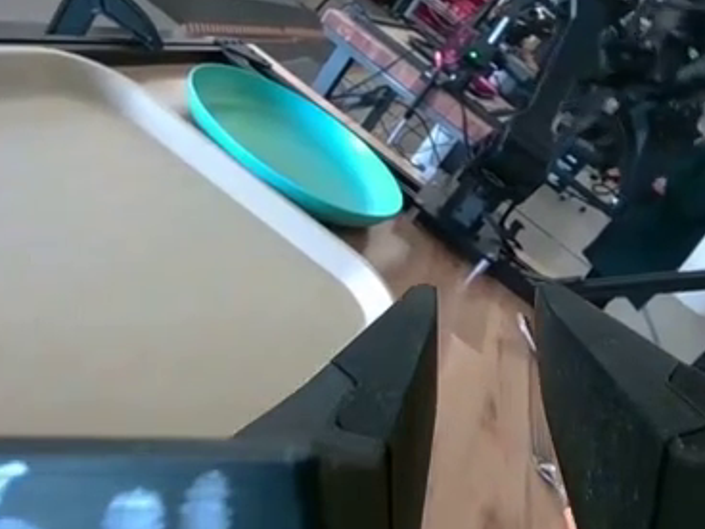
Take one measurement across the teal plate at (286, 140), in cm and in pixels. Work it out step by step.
Actual size ≈ 24.4 cm
Opposite edges: (190, 72), (391, 215)
Size in the image = √((391 - 190)² + (215 - 72)²) = 247 px
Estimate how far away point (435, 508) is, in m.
0.37
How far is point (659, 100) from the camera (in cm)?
52.4
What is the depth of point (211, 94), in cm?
63.5
